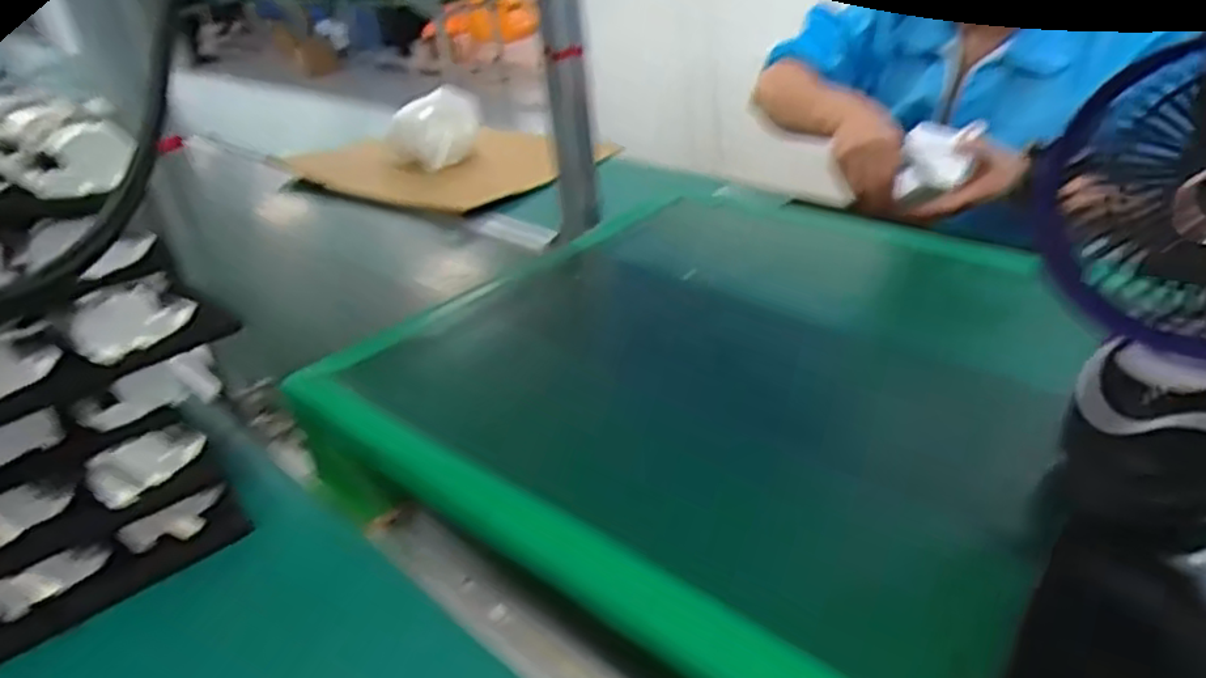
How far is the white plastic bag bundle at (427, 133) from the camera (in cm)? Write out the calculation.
Edge pixels: (388, 128), (479, 128)
True span ≈ 15.5 cm
Apparent span = 479 − 388 = 91 px
Focal length ≈ 800 px
Depth = focal length × true span ÷ apparent span = 800 × 15.5 ÷ 91 = 136.3 cm
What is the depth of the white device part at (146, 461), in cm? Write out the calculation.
Edge pixels: (94, 497), (201, 432)
True span ≈ 9.3 cm
Apparent span = √((201 − 94)² + (497 − 432)²) = 125 px
Depth = focal length × true span ÷ apparent span = 800 × 9.3 ÷ 125 = 59.5 cm
